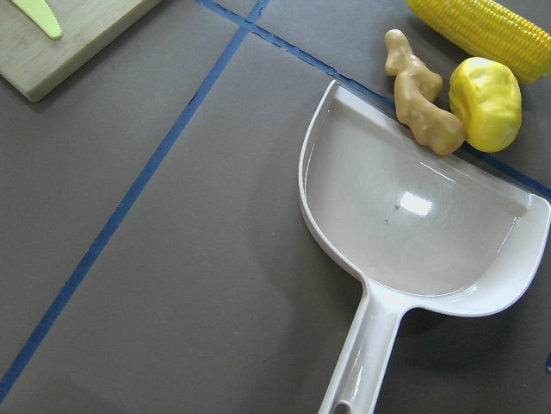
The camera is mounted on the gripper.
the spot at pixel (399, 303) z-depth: 0.29 metres
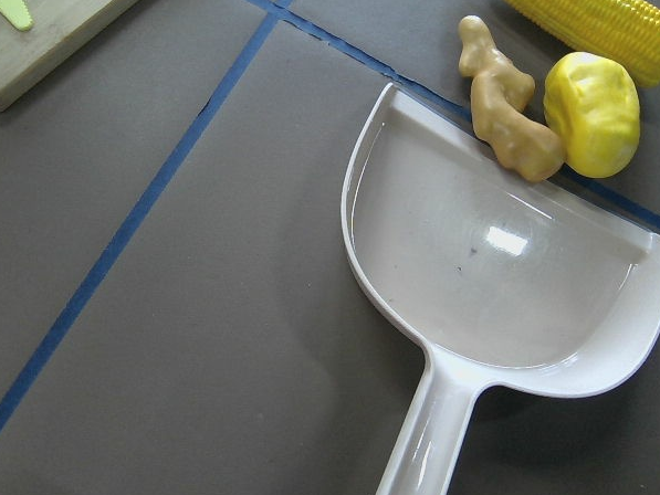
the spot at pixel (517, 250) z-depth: 0.36 metres
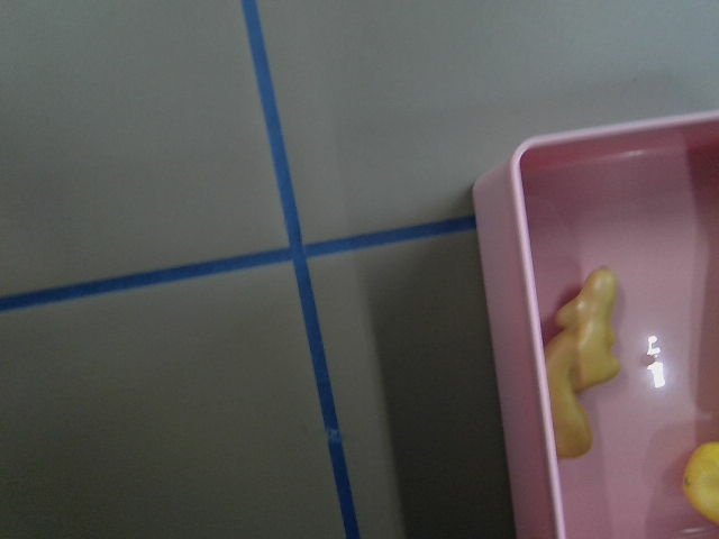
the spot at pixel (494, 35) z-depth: 0.36 metres
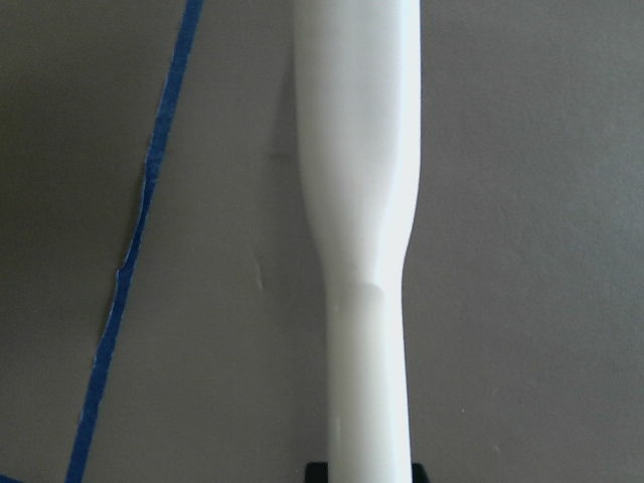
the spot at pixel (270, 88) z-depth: 0.26 metres
